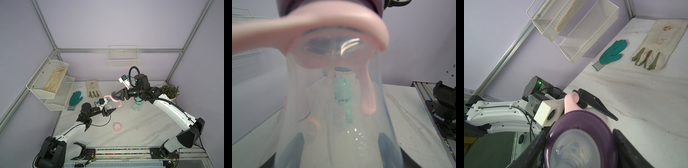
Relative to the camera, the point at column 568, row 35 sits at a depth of 54.0 cm.
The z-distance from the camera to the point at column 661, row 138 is 28.9 cm.
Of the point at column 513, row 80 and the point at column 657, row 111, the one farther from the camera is the point at column 513, row 80.
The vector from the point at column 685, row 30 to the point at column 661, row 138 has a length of 41.8 cm.
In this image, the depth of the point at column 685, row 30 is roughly 37.1 cm.
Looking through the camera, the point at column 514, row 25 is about 45.6 cm away.
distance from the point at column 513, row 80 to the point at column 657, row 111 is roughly 74.3 cm
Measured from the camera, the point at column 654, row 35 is 43.8 cm away.
